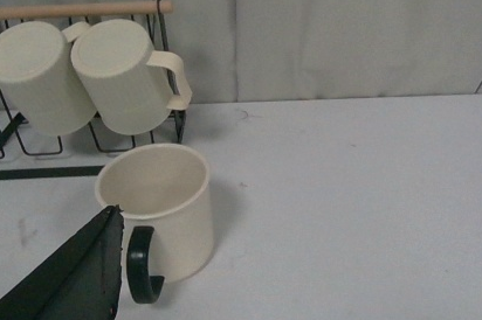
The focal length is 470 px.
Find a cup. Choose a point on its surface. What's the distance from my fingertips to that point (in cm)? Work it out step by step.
Where the fingertips would meet: at (292, 208), depth ≈ 10.0 cm
Cup: at (157, 182), depth ≈ 44.1 cm
Forward = object depth − fingertip depth = 44.1 − 10.0 = 34.1 cm
Right of the fingertips ≈ -10.1 cm
Down from the fingertips ≈ 5.2 cm
Total distance = √(forward² + right² + down²) = √(34.1² + (-10.1)² + 5.2²) = 35.9 cm
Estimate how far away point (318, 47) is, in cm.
59.4
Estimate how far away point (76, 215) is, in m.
0.469
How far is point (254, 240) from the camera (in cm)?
43.7
